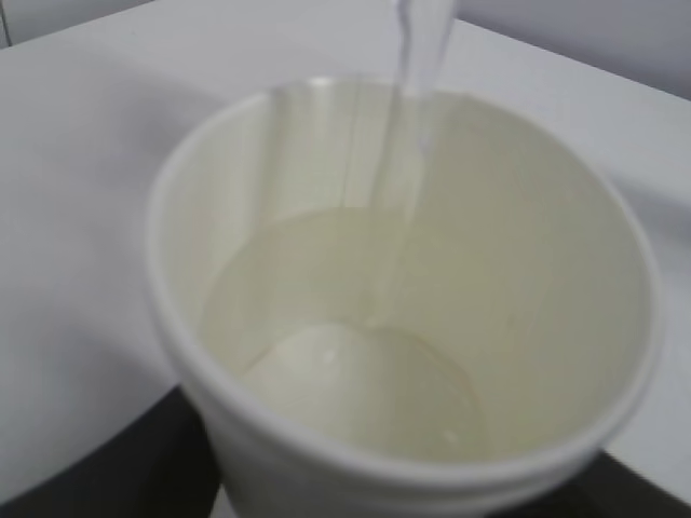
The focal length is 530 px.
Q: closer to camera: point (636, 79) or point (337, 297)?
A: point (337, 297)
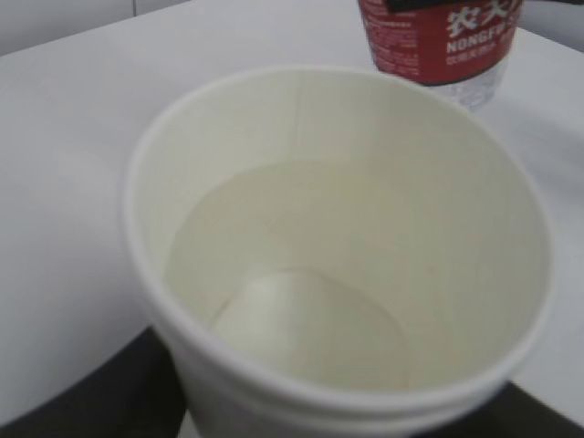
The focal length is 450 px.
Q: closer to camera: point (493, 35) or point (453, 143)?
A: point (453, 143)
